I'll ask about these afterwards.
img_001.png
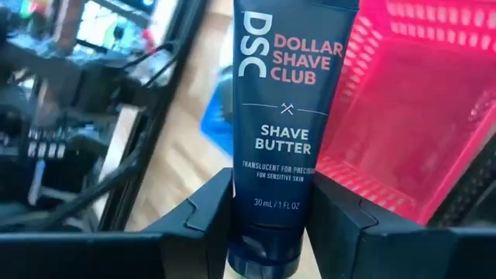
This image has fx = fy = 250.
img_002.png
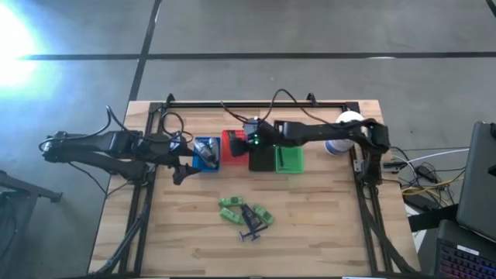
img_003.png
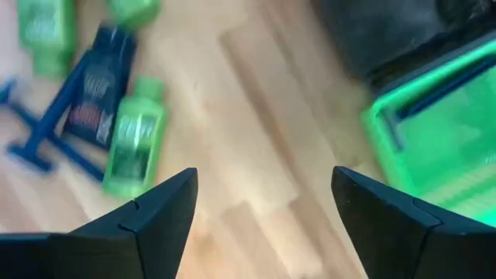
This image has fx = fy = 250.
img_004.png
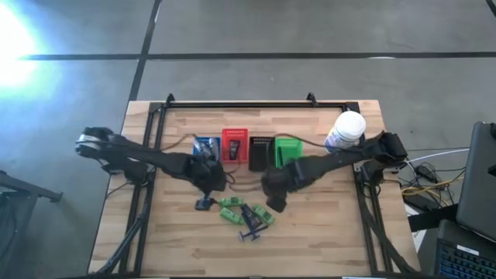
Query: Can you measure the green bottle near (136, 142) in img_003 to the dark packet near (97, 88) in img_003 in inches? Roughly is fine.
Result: 2 inches
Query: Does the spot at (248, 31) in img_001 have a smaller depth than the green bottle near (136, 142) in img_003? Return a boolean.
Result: true
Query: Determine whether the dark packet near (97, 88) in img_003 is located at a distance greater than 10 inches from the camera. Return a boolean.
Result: false
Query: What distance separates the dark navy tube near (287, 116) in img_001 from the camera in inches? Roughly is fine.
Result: 3 inches
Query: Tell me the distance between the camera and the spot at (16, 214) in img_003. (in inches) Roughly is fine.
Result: 9 inches
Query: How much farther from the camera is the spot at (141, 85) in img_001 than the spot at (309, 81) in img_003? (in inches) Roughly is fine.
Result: 8 inches
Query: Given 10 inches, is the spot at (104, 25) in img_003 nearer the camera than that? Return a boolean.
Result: true
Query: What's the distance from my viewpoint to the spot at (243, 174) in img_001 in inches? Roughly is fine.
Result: 3 inches
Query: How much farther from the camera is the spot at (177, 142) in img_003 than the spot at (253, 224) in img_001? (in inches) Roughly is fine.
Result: 6 inches
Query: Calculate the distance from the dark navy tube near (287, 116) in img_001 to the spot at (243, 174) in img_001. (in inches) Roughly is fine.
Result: 1 inch
